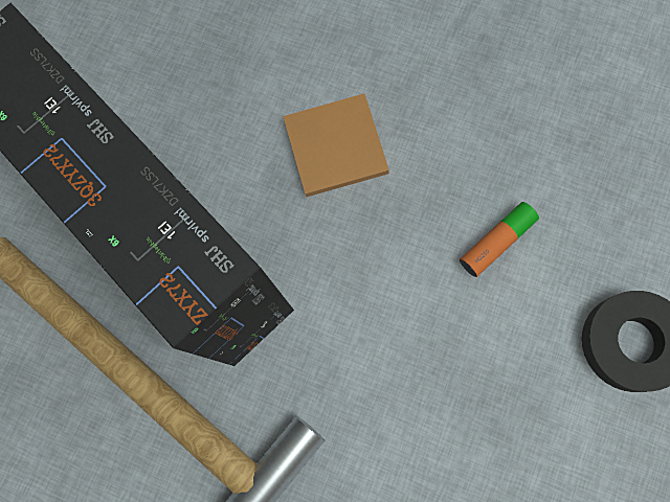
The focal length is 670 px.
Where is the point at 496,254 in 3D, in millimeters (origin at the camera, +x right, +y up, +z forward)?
(118, -3, 488)

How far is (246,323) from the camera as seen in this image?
16.46 inches

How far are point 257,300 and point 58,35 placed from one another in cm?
33.2

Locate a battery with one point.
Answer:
[499, 238]

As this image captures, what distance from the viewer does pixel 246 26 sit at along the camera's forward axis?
55.7 cm

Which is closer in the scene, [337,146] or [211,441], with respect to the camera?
[211,441]

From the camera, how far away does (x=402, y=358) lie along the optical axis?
1.604 feet

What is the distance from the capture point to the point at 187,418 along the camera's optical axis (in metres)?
0.46

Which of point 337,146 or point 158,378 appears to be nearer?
point 158,378

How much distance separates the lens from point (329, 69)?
1.787ft

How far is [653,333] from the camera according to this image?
47.9cm

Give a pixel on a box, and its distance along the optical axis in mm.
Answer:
[128, 205], 357 mm

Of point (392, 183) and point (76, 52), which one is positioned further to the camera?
point (76, 52)

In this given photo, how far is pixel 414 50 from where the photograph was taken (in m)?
0.55

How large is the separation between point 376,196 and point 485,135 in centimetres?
9.9

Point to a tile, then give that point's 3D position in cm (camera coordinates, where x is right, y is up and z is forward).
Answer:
(336, 144), at (0.1, 8.3, 52.0)

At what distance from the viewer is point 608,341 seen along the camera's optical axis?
0.47m

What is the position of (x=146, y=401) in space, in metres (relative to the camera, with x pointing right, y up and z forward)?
(-0.132, -0.105, 0.467)

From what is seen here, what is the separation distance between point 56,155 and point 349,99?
0.790ft

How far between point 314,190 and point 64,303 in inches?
7.97
